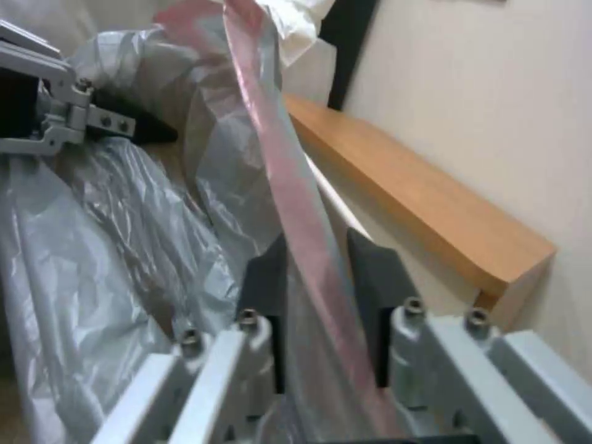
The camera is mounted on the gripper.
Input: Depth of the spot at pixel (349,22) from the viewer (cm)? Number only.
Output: 67.1
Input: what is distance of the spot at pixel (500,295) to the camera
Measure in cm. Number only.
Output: 24.0
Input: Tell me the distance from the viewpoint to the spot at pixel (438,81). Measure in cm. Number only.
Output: 59.1
